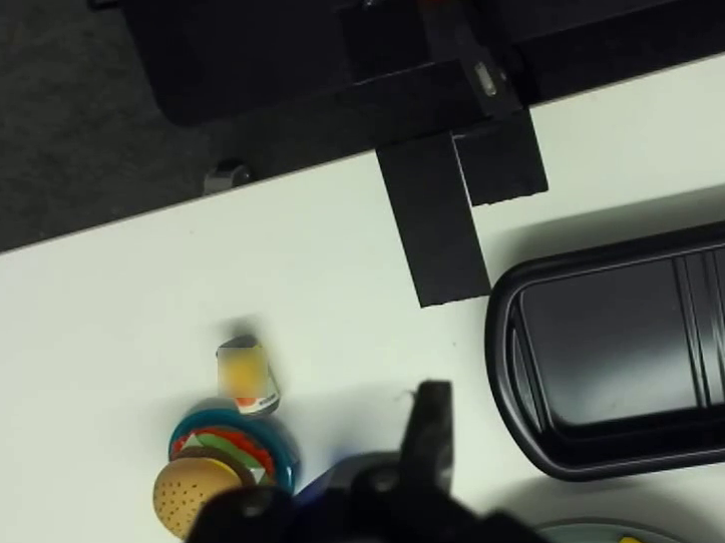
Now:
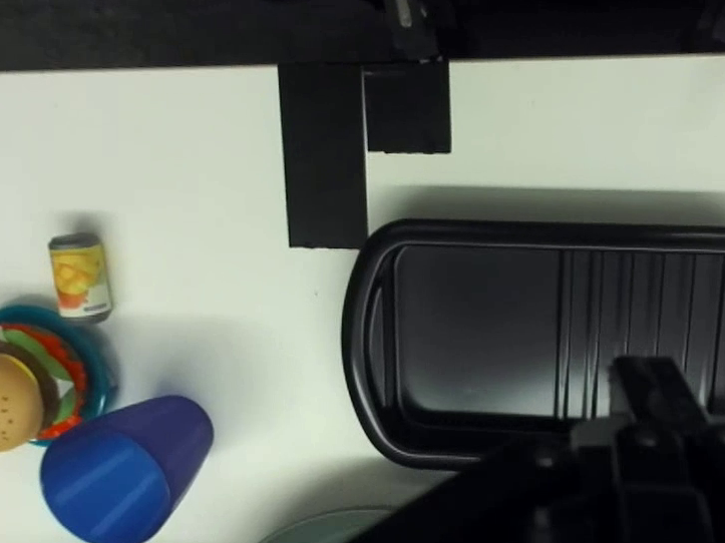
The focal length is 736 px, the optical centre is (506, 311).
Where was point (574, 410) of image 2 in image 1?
[716, 397]
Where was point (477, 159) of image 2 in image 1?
[576, 189]
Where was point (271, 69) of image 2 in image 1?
[370, 155]
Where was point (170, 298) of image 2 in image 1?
[327, 375]
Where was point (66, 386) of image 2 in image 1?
[259, 472]
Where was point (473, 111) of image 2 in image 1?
[562, 148]
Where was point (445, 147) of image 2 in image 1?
[543, 186]
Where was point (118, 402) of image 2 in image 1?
[305, 475]
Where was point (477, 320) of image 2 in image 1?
[607, 334]
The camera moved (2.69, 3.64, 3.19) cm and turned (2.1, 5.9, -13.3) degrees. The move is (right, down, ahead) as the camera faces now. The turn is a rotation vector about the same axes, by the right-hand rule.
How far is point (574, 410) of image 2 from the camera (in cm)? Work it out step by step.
In image 1: (716, 397)
Lens distortion: small
Corrected for the turn = (716, 397) rotated by (-2.1, -5.9, 13.3) degrees = (610, 459)
Disparity in y = 459 − 410 = 49 px
Pixels from centre = 459 − 311 = 148 px
Depth = (focal length × move down − pixels from centre × move ahead) ÷ disparity = (736 × 3.64 − 148 × 3.19) ÷ 49 = (2679.04 − 472.12) ÷ 49 = 2206.92 ÷ 49 = 45.0 cm
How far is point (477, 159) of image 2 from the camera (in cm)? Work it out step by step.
In image 1: (576, 189)
Lens distortion: small
Corrected for the turn = (576, 189) rotated by (-2.1, -5.9, 13.3) degrees = (523, 227)
Disparity in y = 227 − 159 = 68 px
Pixels from centre = 227 − 311 = -84 px
Depth = (focal length × move down − pixels from centre × move ahead) ÷ disparity = (736 × 3.64 − (-84) × 3.19) ÷ 68 = (2679.04 − (-267.96)) ÷ 68 = 2947 ÷ 68 = 43.3 cm
